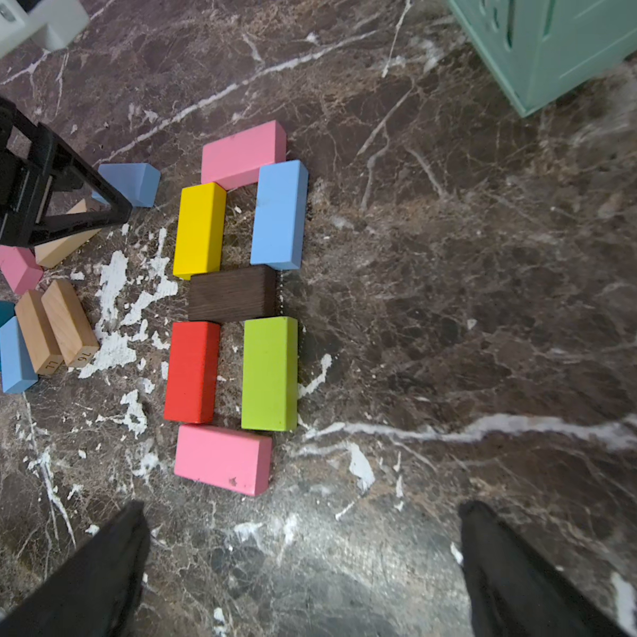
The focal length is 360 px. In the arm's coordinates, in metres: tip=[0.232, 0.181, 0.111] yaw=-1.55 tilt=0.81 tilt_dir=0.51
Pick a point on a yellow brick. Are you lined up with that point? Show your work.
Yellow brick: pixel (201, 208)
Spot straight below the gripper: (390, 469)
Offset right in the image ≈ -0.118 m
Offset up in the image ≈ 0.153 m
Image right, in the arm's axes = (cos(yaw), sin(yaw)) = (cos(-1.55), sin(-1.55)) = (0.021, -1.000)
Image up, in the arm's axes = (-sin(yaw), cos(yaw)) = (1.000, 0.021)
Move = offset right * image right + offset up * image up = -0.118 * (0.021, -1.000) + 0.153 * (1.000, 0.021) = (0.151, 0.121) m
Goal = tip + move = (0.232, 0.181) + (0.151, 0.121) = (0.383, 0.302) m
Distance to move = sqrt(0.151^2 + 0.121^2) = 0.193 m
Lined up (within 0.02 m)? 0.193 >= 0.02, so no
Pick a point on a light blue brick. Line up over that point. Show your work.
Light blue brick: pixel (279, 222)
Spot straight below the gripper: (390, 469)
Offset right in the image ≈ -0.056 m
Offset up in the image ≈ 0.131 m
Image right, in the arm's axes = (cos(yaw), sin(yaw)) = (cos(-1.55), sin(-1.55)) = (0.021, -1.000)
Image up, in the arm's axes = (-sin(yaw), cos(yaw)) = (1.000, 0.021)
Move = offset right * image right + offset up * image up = -0.056 * (0.021, -1.000) + 0.131 * (1.000, 0.021) = (0.130, 0.059) m
Goal = tip + move = (0.232, 0.181) + (0.130, 0.059) = (0.362, 0.240) m
Distance to move = sqrt(0.130^2 + 0.059^2) = 0.143 m
Lined up already (within 0.02 m)? 0.143 >= 0.02, so no
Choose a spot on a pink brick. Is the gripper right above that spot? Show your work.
Pink brick: pixel (237, 155)
Spot straight below the gripper: (390, 469)
Offset right in the image ≈ -0.088 m
Offset up in the image ≈ 0.183 m
Image right, in the arm's axes = (cos(yaw), sin(yaw)) = (cos(-1.55), sin(-1.55)) = (0.021, -1.000)
Image up, in the arm's axes = (-sin(yaw), cos(yaw)) = (1.000, 0.021)
Move = offset right * image right + offset up * image up = -0.088 * (0.021, -1.000) + 0.183 * (1.000, 0.021) = (0.181, 0.092) m
Goal = tip + move = (0.232, 0.181) + (0.181, 0.092) = (0.413, 0.273) m
Distance to move = sqrt(0.181^2 + 0.092^2) = 0.203 m
Lined up (within 0.02 m)? 0.203 >= 0.02, so no
